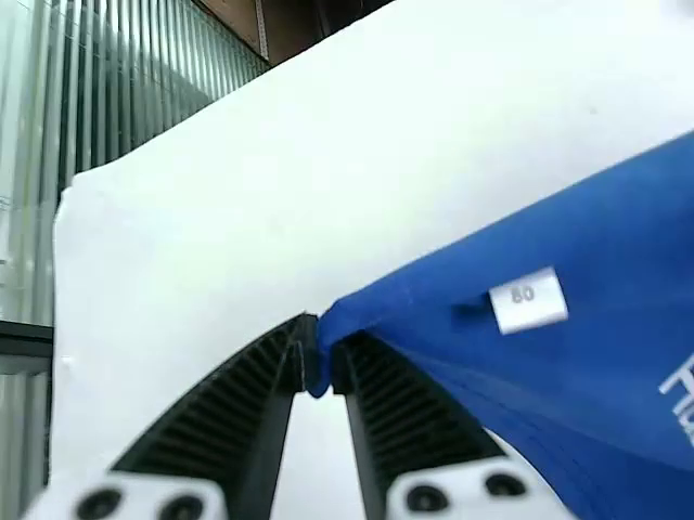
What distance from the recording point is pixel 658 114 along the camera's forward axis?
32.0 centimetres

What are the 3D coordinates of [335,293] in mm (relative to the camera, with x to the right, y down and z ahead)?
(-9, 26, 391)

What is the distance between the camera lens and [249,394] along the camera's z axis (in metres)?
0.10

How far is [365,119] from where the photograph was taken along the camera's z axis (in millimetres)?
428

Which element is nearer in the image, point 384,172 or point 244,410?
point 244,410

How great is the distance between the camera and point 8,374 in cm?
52.8

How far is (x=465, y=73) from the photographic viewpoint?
395 millimetres

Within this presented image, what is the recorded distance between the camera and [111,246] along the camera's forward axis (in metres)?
0.54

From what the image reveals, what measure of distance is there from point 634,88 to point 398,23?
20.7cm

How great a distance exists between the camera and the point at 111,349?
0.49m

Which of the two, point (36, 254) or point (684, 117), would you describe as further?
point (36, 254)

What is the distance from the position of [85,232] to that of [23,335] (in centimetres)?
12.8

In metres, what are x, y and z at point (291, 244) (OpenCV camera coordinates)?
(-0.048, -0.014, 0.426)

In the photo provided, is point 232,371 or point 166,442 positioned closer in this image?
point 166,442

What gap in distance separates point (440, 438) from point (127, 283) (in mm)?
488

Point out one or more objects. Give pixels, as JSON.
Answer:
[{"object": "small white size tag", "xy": [526, 300]}]

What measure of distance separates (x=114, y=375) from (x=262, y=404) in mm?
445

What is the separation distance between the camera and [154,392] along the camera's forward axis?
0.45m
